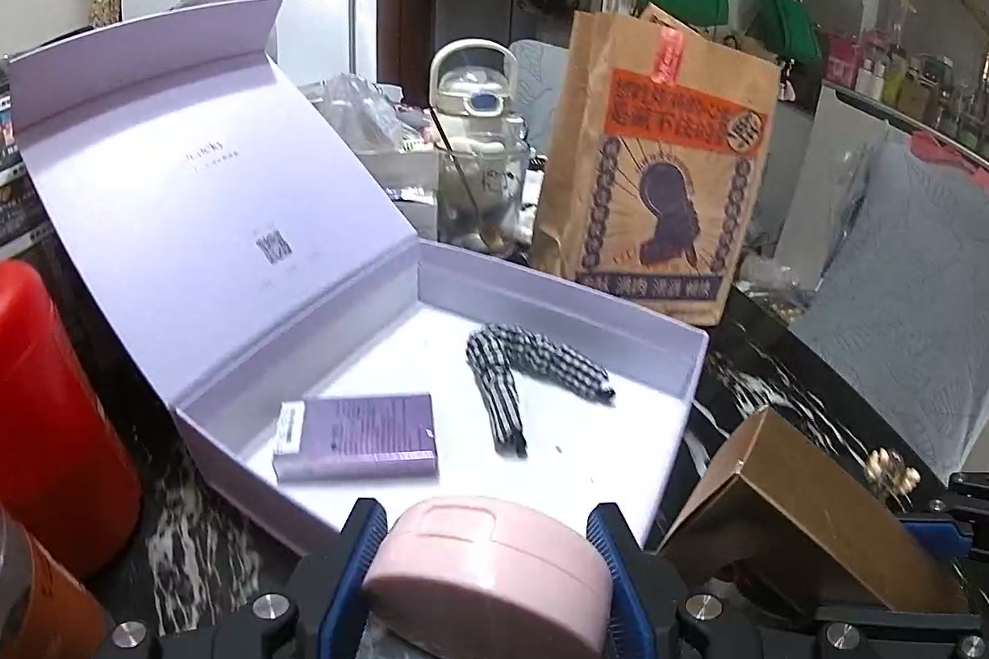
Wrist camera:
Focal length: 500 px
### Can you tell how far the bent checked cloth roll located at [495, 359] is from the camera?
Close to 11.8 inches.

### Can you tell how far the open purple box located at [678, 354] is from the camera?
Close to 12.0 inches.

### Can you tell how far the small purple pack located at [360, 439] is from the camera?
Close to 10.3 inches.

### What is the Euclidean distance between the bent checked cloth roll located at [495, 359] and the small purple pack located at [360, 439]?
Roughly 3.7 inches.

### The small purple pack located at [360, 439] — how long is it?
Maybe 3.6 inches.

